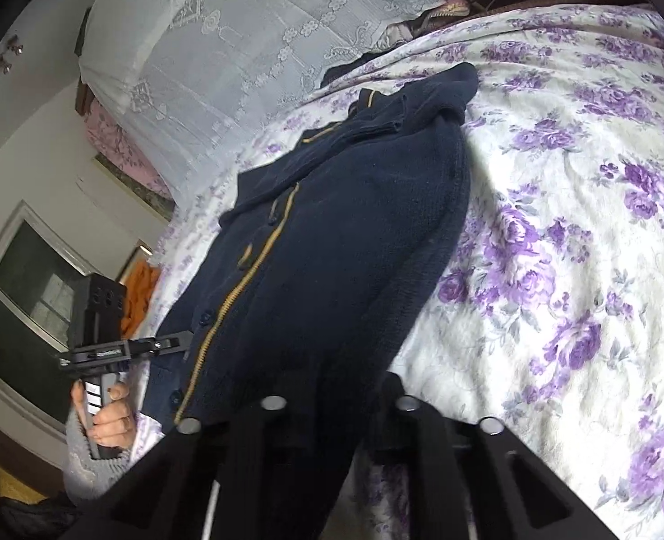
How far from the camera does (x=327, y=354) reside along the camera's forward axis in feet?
0.393

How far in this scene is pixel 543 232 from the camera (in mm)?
90

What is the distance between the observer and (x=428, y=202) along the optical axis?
140mm

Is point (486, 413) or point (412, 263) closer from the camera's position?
point (486, 413)

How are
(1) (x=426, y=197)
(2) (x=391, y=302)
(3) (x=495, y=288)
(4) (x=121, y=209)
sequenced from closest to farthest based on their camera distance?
(3) (x=495, y=288), (2) (x=391, y=302), (1) (x=426, y=197), (4) (x=121, y=209)

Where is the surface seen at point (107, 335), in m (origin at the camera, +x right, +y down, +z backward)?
(-0.260, 0.072, -0.235)

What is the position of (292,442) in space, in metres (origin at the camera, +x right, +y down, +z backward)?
(-0.012, 0.050, -0.069)

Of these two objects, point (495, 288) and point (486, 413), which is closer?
point (486, 413)

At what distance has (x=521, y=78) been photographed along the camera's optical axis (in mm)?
158

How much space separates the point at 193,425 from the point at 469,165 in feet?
0.598

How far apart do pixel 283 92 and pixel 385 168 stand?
735mm

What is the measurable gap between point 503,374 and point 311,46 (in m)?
0.817

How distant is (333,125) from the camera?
371 millimetres

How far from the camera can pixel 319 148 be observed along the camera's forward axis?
28.3 cm

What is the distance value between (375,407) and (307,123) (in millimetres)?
543

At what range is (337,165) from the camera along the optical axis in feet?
0.752

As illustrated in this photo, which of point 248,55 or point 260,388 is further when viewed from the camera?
point 248,55

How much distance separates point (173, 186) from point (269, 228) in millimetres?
1088

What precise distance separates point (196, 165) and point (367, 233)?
1.081 metres

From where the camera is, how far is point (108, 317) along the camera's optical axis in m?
0.242

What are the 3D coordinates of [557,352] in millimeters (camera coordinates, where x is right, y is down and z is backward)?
(74, 26, -66)

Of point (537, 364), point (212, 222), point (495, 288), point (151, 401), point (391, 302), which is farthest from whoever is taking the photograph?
point (212, 222)

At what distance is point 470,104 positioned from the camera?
19.1 centimetres
